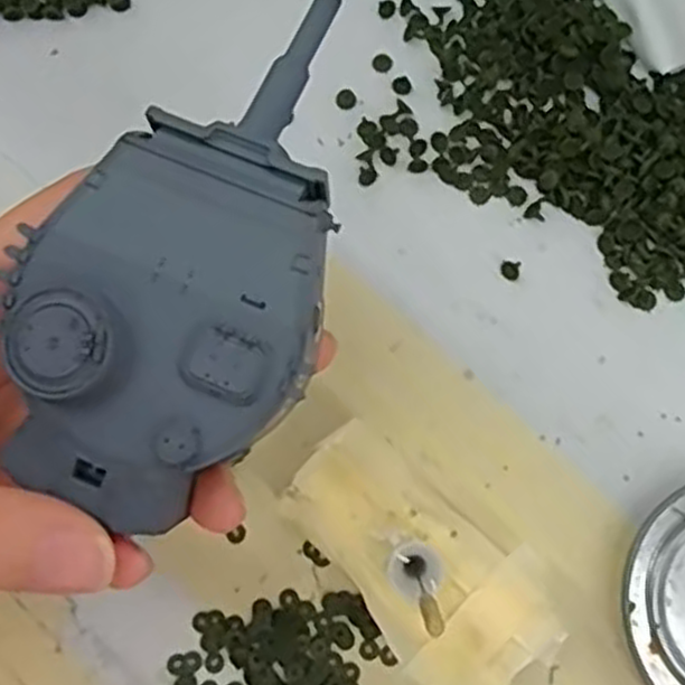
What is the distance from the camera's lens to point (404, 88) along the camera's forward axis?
0.294m

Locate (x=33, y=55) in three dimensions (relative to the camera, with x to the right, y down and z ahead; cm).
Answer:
(-11.2, -10.4, 30.2)

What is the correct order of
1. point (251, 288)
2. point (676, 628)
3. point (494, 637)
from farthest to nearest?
point (676, 628) → point (494, 637) → point (251, 288)

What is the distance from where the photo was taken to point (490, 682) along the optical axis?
0.766 feet

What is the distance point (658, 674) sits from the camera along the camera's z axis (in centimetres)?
26.1

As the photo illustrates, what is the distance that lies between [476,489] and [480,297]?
63mm

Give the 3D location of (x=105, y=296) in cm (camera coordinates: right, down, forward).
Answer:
(-5.0, -1.0, 18.3)

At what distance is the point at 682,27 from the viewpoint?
288 millimetres

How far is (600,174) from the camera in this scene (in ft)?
0.901

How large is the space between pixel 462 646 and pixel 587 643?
53 mm

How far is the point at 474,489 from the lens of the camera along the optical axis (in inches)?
10.79

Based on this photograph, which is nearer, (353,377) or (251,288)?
(251,288)

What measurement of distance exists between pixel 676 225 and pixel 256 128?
0.155 metres

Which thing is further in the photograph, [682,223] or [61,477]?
[682,223]

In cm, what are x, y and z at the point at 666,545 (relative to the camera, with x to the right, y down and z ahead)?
(10.3, 6.4, 26.8)

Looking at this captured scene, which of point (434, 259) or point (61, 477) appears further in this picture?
point (434, 259)

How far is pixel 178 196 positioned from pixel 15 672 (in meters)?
0.168

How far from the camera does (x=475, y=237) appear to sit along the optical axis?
287mm

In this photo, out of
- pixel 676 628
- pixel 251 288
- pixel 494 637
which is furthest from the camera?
pixel 676 628

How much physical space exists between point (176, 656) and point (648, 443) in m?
0.162

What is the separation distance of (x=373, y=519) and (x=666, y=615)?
3.95 inches

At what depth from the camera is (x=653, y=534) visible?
10.57 inches

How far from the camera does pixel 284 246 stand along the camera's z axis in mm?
182
